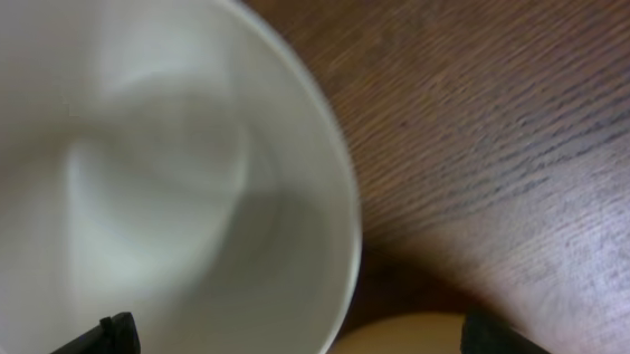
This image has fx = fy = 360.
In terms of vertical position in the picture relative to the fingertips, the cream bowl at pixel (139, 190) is further up.
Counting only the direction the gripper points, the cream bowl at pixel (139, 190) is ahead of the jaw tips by 10.5cm.
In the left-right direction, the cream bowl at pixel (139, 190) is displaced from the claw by 8.1cm left.
